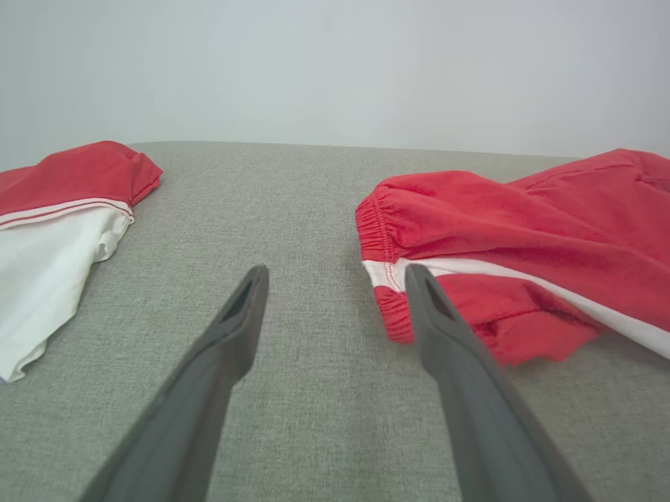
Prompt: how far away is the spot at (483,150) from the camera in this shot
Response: 64.2 cm

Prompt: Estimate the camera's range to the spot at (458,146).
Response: 64.1 cm

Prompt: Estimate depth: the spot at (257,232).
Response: 27.1 cm

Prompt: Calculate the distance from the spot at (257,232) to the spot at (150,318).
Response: 10.1 cm

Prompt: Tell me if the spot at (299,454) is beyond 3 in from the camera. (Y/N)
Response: Y

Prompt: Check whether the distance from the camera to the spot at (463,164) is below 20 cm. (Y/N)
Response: N

